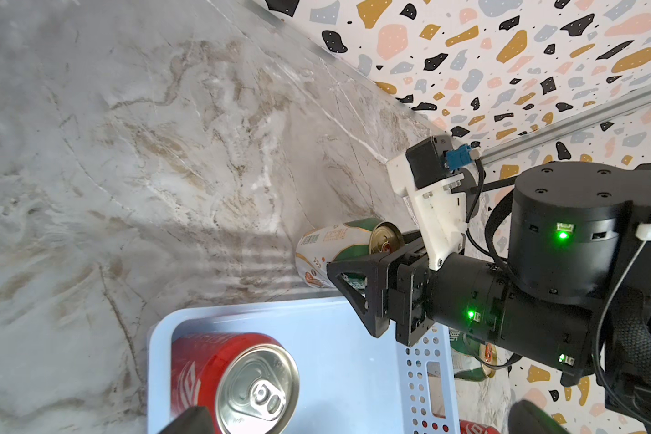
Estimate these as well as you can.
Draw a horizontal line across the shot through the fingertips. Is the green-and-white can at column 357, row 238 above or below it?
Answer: above
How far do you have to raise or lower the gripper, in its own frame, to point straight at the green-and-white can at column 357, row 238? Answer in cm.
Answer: down: 3.0 cm
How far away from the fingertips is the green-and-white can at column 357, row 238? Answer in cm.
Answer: 18.6 cm
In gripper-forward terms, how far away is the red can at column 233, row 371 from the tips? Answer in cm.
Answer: 6.4 cm
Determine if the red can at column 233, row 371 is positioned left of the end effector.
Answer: yep
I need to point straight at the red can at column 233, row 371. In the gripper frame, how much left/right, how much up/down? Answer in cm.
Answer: left: 7.3 cm / down: 5.2 cm
